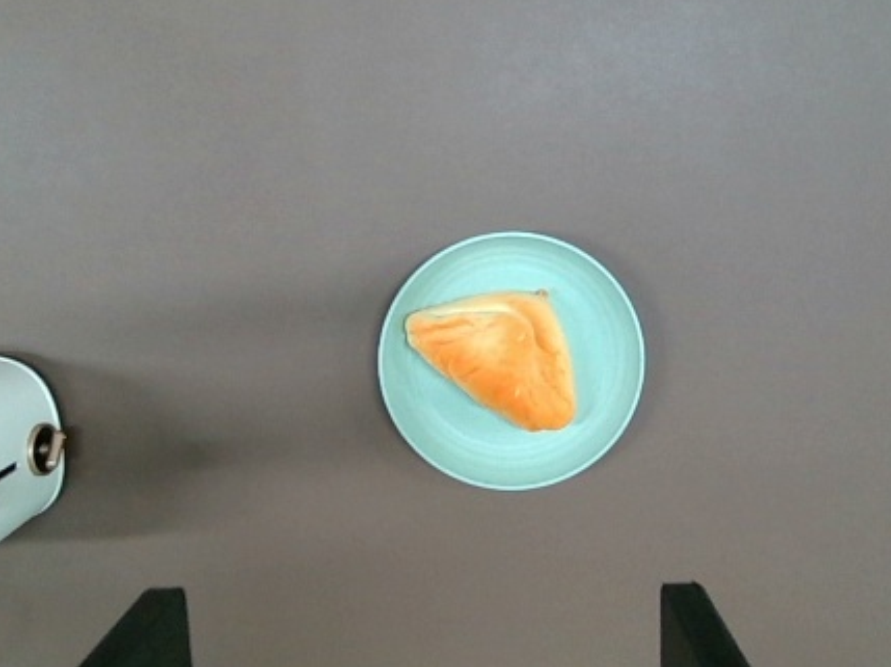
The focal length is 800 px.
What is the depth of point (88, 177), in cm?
60.6
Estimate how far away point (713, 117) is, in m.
0.59
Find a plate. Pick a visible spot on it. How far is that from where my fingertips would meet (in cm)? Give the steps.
Where the fingertips would meet: pixel (432, 580), depth: about 15.5 cm
Plate: pixel (470, 443), depth: about 62.6 cm
Ahead = object depth - fingertip depth = 62.6 - 15.5 = 47.1 cm
Right of the fingertips: about 0.0 cm
Down from the fingertips: about 5.5 cm
Straight-line distance = sqrt(ahead^2 + right^2 + down^2) = sqrt(47.1^2 + 0.0^2 + 5.5^2) = 47.4 cm
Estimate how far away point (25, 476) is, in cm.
57.8
